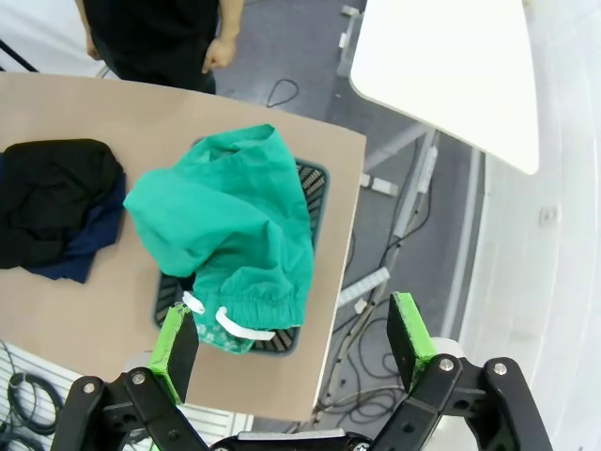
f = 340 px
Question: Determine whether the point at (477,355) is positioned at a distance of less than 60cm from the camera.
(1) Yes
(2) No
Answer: 2

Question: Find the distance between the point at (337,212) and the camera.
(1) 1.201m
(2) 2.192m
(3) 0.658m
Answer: 3

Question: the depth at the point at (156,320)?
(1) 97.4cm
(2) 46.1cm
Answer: 2

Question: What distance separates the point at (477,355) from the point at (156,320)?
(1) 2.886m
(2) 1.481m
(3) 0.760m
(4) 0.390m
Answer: 2

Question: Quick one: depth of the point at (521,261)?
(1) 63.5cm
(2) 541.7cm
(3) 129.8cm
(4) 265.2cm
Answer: 3

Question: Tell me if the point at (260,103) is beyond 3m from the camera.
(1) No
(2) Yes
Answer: 1

